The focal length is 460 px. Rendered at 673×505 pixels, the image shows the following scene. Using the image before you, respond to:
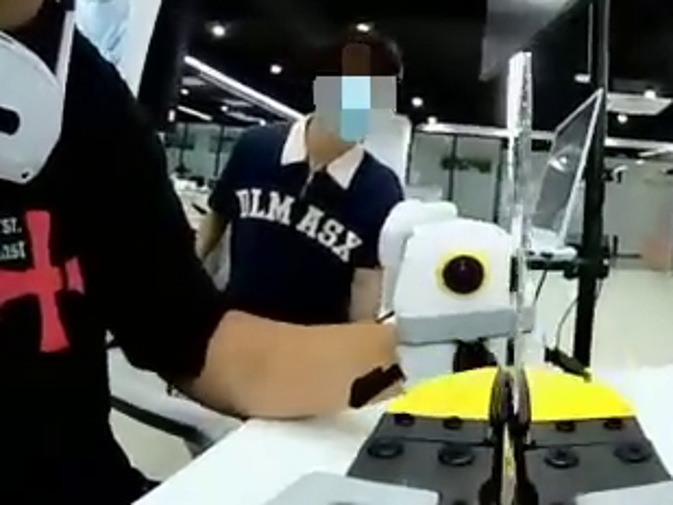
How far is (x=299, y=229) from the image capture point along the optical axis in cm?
96.5

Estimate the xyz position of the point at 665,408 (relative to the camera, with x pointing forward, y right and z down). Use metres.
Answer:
(0.372, 0.316, 0.183)

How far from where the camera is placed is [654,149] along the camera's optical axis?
4073 mm

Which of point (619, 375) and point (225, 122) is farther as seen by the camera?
point (225, 122)

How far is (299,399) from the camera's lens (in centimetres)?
39.1

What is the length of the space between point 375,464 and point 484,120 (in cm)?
482.1

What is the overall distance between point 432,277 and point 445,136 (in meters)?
4.67

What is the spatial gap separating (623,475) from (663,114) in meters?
5.46

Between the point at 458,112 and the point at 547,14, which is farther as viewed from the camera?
the point at 458,112

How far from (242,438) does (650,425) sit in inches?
14.25

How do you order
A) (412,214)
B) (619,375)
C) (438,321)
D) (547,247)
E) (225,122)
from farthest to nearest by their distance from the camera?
(225,122), (547,247), (619,375), (412,214), (438,321)

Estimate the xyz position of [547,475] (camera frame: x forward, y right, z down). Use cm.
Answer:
(6.4, 3.0, 3.8)

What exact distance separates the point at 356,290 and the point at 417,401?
92.1cm

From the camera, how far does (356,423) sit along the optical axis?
1.327ft

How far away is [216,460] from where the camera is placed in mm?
321

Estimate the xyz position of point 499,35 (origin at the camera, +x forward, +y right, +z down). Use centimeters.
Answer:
(84.1, 32.5, -45.3)

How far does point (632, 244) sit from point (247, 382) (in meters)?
5.15

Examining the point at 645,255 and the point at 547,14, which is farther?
the point at 645,255

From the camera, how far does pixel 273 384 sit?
0.40 metres

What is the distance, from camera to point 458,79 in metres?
4.50

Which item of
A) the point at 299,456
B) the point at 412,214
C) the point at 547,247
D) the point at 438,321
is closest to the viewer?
the point at 438,321

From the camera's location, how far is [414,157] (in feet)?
15.65

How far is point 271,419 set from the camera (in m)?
0.40
